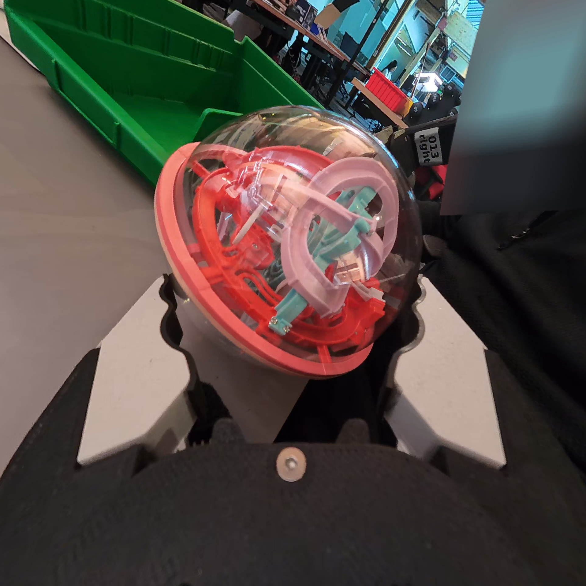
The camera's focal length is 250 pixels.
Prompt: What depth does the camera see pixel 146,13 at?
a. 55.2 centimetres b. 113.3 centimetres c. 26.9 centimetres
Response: c

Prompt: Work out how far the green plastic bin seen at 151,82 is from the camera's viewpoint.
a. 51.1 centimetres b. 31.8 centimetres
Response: b

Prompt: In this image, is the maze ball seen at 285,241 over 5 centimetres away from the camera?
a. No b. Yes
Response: b

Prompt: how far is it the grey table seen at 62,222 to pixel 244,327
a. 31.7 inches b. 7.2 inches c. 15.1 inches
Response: b

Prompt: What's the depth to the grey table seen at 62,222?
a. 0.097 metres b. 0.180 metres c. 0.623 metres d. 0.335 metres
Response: b

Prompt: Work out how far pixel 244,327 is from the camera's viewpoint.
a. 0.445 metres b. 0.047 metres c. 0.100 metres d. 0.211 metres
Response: c

